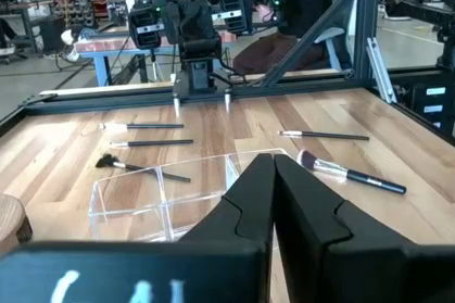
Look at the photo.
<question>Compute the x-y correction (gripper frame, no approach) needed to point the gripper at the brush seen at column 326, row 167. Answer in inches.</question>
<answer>The gripper should go 3.7in to the right and 6.7in down.</answer>
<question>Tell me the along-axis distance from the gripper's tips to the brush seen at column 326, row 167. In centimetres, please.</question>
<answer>31.3cm ahead.</answer>
